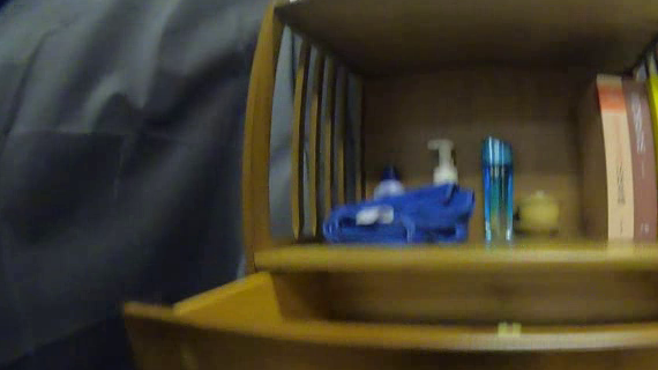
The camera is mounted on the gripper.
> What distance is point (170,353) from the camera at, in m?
0.220 m.
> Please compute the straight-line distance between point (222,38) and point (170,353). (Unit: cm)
108.6 cm.
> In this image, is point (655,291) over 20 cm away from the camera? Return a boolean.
True
